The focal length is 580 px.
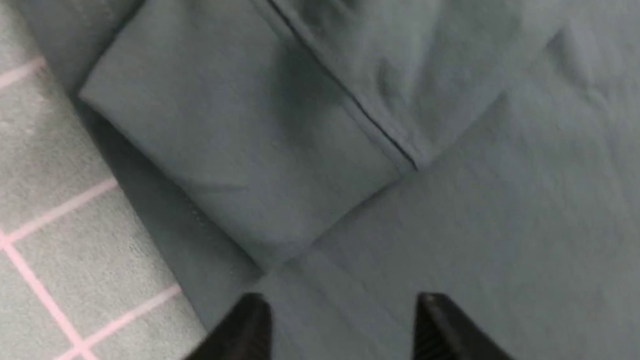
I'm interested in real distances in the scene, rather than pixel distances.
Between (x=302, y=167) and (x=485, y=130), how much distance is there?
66 mm

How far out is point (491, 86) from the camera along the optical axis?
0.20 meters

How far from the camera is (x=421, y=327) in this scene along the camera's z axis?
0.363 ft

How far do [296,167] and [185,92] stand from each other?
0.04 meters

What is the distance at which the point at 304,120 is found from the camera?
0.610ft

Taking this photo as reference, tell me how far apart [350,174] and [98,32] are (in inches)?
3.45

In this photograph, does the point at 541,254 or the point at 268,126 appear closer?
the point at 268,126

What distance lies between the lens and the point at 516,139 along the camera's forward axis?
0.20m

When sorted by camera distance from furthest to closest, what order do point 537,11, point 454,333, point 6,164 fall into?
point 537,11, point 6,164, point 454,333

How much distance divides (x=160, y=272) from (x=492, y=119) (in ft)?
0.40

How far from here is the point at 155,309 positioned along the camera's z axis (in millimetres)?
186

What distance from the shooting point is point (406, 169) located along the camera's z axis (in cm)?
19.4

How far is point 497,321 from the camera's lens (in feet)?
0.69

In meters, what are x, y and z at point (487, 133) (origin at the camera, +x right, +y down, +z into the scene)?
(0.058, -0.016, 0.200)

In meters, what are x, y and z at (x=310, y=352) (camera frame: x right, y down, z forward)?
(-0.003, 0.060, 0.199)

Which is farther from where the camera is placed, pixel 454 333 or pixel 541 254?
pixel 541 254

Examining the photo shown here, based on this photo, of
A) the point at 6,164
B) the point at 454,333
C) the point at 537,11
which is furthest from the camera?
the point at 537,11

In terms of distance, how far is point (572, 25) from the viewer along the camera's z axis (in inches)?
7.88

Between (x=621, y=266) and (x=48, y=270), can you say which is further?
(x=621, y=266)

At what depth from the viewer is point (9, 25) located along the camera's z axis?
168 millimetres

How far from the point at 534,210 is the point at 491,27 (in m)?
0.07

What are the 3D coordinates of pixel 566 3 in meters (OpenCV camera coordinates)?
(0.085, -0.061, 0.199)
